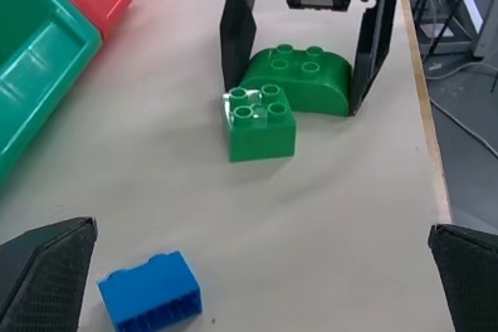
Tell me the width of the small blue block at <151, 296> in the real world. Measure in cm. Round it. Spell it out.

three centimetres

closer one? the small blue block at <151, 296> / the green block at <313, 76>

the small blue block

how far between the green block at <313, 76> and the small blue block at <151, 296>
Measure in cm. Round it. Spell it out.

fifteen centimetres

